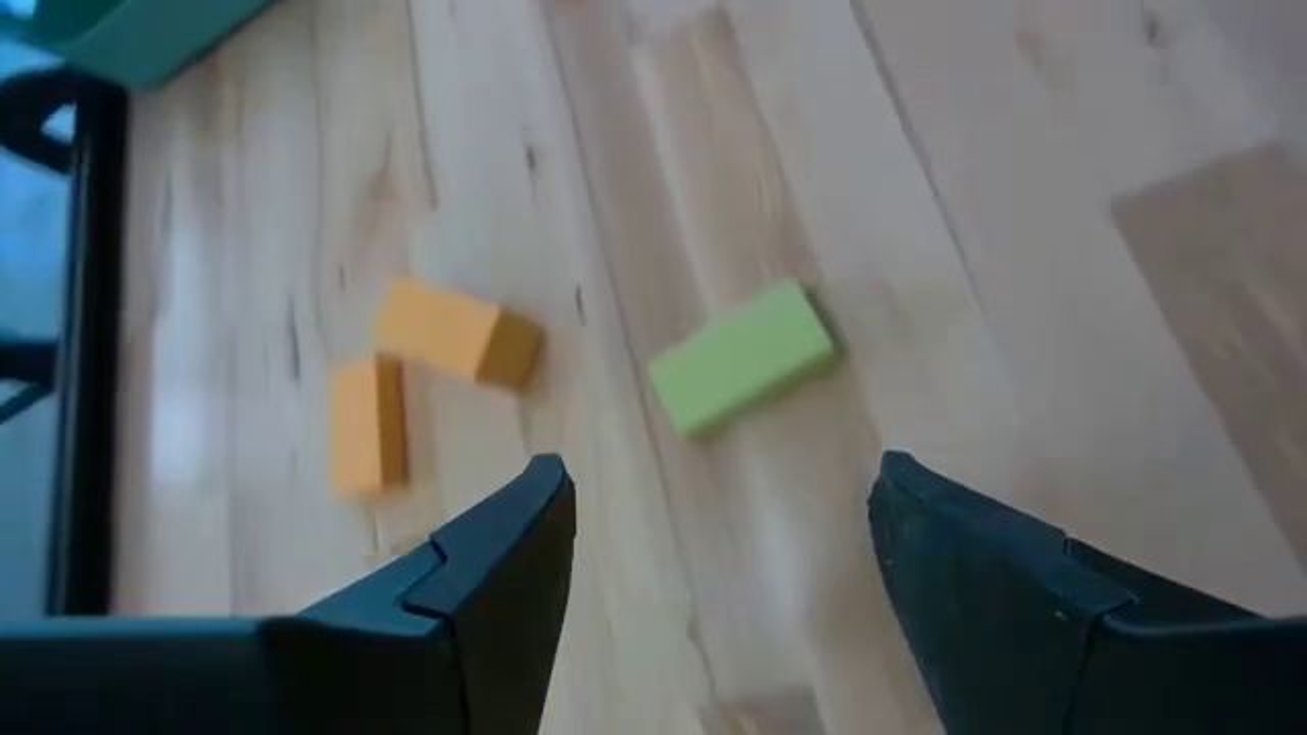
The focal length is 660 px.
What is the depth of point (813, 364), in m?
0.218
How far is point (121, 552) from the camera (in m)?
0.357
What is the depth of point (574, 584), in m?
0.246
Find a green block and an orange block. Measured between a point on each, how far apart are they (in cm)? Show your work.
Green block: at (760, 348), depth ≈ 22.1 cm
Orange block: at (446, 329), depth ≈ 25.9 cm
Offset in the image plane ≈ 11.7 cm
Depth offset = 25.9 - 22.1 = 3.8 cm
Distance = √(offset in the image plane² + depth offset²) = √(11.7² + 3.8²) = 12.3 cm
